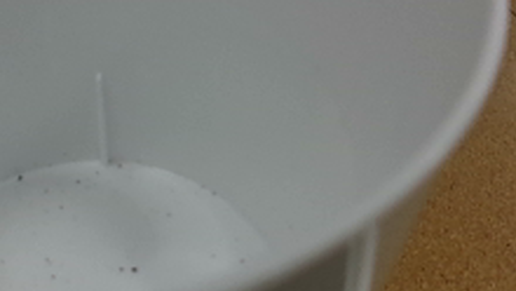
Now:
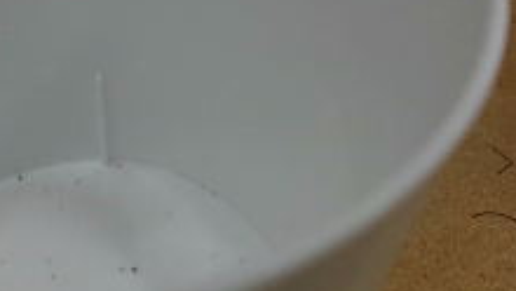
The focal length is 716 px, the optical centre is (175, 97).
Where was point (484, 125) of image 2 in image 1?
out of view
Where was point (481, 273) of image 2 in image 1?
out of view
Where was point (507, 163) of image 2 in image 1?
out of view
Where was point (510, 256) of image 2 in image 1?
out of view
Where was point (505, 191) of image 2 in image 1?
out of view
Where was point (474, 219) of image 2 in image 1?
out of view
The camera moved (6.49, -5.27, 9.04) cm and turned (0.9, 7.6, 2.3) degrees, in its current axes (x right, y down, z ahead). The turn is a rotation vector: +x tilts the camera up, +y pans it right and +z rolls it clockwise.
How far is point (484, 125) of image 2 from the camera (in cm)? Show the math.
In image 1: out of view, so can't triangulate
Depth by eye ~ 51.1 cm
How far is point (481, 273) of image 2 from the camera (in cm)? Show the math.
In image 1: out of view, so can't triangulate
Depth by eye ~ 41.2 cm
